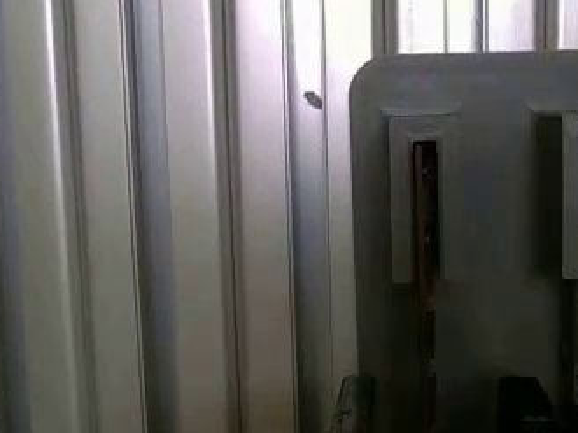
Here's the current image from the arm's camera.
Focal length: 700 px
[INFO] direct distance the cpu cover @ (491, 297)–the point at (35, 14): no cpu cover visible
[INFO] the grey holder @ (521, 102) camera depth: 16 centimeters
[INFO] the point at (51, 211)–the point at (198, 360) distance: 5 centimeters
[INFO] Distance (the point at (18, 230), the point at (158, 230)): 4 centimeters
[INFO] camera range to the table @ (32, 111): 18 centimeters
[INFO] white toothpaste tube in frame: no
